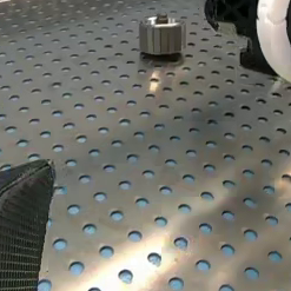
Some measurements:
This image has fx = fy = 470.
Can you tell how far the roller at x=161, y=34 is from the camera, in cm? 35.1
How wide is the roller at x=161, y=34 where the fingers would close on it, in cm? 3.4
